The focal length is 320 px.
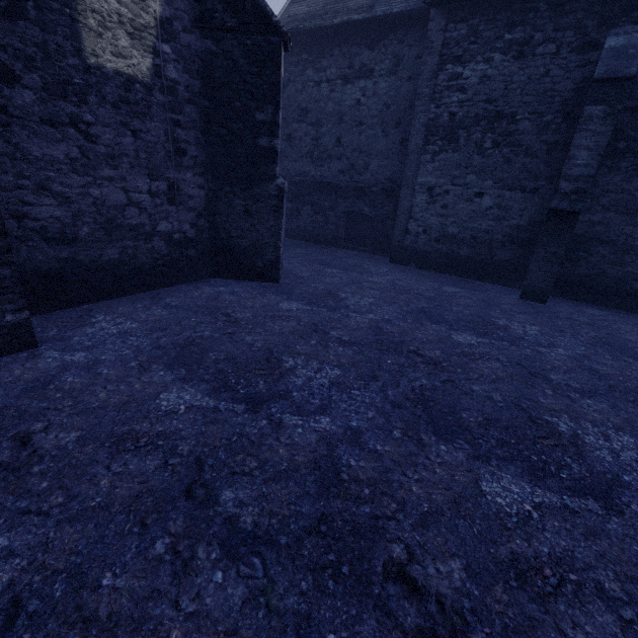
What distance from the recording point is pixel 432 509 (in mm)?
2570

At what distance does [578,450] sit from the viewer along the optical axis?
3.34 meters

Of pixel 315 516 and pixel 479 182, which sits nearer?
pixel 315 516

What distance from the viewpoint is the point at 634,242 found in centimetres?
772

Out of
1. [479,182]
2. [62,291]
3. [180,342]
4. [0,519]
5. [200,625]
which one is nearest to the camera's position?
[200,625]

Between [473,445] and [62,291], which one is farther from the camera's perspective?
[62,291]

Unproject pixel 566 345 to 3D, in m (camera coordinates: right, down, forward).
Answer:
(4.47, 0.49, 5.83)

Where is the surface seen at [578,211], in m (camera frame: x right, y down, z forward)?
(5.78, -2.40, 7.20)

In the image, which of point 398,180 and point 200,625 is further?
point 398,180

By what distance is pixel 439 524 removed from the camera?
8.08ft

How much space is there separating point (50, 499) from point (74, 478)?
0.20 m

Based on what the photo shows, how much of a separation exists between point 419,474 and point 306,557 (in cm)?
124

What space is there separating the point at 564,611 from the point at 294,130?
46.7ft

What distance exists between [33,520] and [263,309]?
440 centimetres

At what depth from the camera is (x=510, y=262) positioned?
9252 mm

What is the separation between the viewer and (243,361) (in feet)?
14.5

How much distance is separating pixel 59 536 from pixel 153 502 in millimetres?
564

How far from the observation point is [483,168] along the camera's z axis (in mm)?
8999

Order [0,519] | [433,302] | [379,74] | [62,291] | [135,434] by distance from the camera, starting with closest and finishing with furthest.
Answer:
[0,519] → [135,434] → [62,291] → [433,302] → [379,74]

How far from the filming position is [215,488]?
2.59 meters

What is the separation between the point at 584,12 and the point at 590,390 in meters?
8.49

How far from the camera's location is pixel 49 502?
2.37 meters

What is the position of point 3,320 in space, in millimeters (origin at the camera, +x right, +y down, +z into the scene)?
(-3826, 20, 3945)
